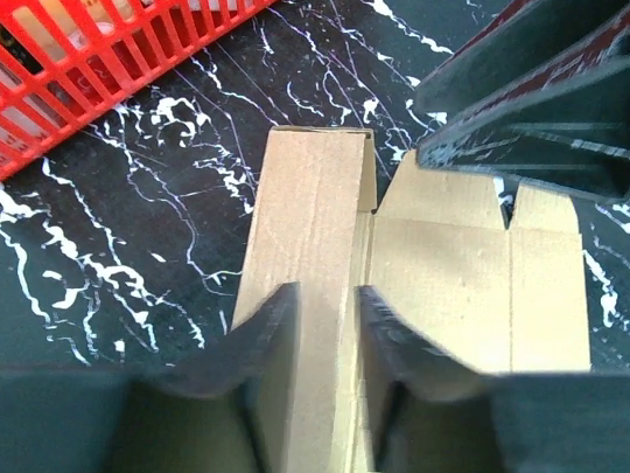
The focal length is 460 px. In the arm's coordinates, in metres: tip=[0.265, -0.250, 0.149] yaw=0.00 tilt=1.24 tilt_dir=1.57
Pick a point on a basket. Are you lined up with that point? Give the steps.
Basket: at (64, 33)
Going straight down, the gripper lands at: (326, 320)
Error right in the picture ≈ -0.150 m
Error up in the picture ≈ 0.163 m
Picture right, in the arm's axes = (cos(yaw), sin(yaw)) = (cos(0.00), sin(0.00)) = (1.000, 0.000)
Picture up, in the arm's axes = (-sin(yaw), cos(yaw)) = (0.000, 1.000)
Move = error right × picture right + error up × picture up = -0.150 × (1.000, 0.000) + 0.163 × (0.000, 1.000) = (-0.150, 0.163) m
New position = tip + move = (0.265, -0.250) + (-0.150, 0.163) = (0.115, -0.087) m
Distance to move = √((-0.150)² + 0.163²) = 0.222 m
Lined up (within 0.02 m)? 0.222 ≥ 0.02, so no
